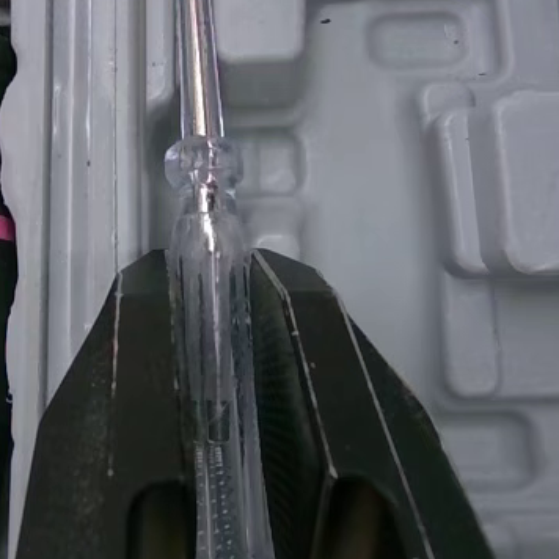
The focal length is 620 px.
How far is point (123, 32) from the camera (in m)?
0.108
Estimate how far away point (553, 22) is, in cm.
12.1
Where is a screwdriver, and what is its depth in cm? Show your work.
Location: (209, 255)
Edge pixels: (172, 235), (241, 229)
Apparent size = sqrt((241 - 172)^2 + (235 - 229)^2) = 69 px
Real size: about 1.1 cm
Distance = focal length * real size / apparent size = 620 * 1.1 / 69 = 9.9 cm
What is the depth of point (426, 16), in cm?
12.2
